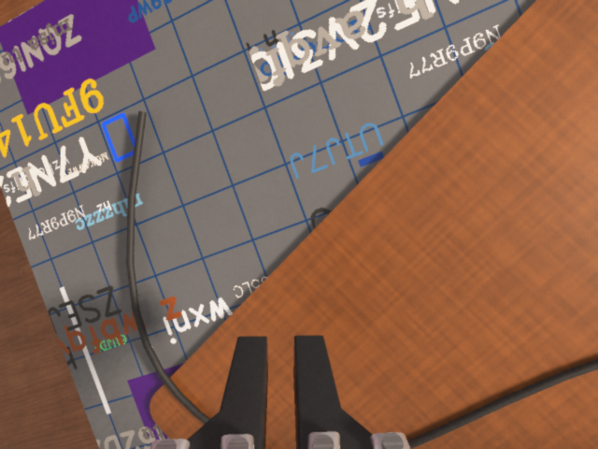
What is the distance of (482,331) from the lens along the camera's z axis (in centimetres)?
15.0

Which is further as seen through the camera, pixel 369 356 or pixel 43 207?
pixel 43 207

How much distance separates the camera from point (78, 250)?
0.185 m

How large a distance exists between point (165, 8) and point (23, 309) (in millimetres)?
1276

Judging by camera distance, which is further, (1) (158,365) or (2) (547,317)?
(1) (158,365)

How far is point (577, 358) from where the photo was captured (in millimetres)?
144

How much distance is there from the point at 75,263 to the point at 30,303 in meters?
1.179

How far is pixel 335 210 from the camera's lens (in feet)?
0.514

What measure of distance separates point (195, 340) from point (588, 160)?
7.09 inches

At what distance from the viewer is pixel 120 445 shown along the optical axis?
0.624 feet

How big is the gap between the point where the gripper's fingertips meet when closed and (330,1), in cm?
13.9

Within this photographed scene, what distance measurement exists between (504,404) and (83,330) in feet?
0.644

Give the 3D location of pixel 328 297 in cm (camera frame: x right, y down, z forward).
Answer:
(1.3, 3.2, 16.0)

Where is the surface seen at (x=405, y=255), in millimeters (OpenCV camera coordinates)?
(44, 13, 153)

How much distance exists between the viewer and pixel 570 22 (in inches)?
5.32

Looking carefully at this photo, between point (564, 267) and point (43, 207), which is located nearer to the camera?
point (564, 267)

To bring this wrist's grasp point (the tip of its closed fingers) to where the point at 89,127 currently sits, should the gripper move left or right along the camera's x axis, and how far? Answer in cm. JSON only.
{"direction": "left", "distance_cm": 9.5}

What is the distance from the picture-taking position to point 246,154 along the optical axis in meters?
0.165

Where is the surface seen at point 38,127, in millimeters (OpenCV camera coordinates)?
(-129, -48, 184)

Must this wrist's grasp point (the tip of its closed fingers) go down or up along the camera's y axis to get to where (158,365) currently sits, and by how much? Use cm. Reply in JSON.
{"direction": "down", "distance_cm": 2.6}

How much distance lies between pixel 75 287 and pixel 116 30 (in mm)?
126

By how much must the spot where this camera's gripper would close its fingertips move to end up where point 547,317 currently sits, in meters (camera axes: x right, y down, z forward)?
(0.102, -0.004, 0.030)

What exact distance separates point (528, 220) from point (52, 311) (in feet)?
0.740

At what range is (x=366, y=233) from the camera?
0.155m

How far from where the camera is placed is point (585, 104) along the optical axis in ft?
0.447
